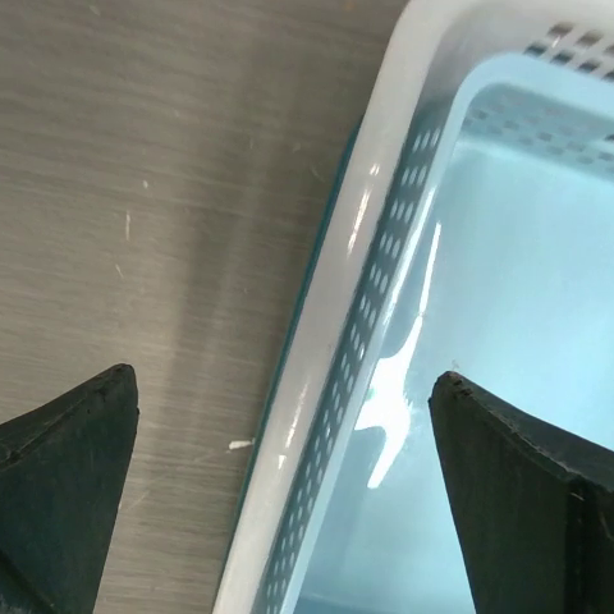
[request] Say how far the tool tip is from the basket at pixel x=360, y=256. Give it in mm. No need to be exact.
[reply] My estimate: 54 mm.
